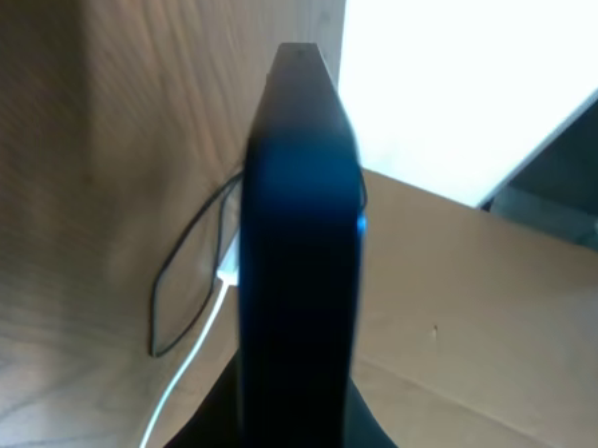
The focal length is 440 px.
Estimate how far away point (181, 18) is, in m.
0.26
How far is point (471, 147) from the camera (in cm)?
81.8
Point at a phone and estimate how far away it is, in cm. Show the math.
Position in the image: (301, 234)
Edges: (239, 244), (361, 247)
Apparent size = √((361 − 239)² + (247 − 244)²) = 122 px
Actual size ≈ 1.4 cm
Depth = focal length × actual size ÷ apparent size = 440 × 1.4 ÷ 122 = 5.0 cm
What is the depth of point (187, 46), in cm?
28.3
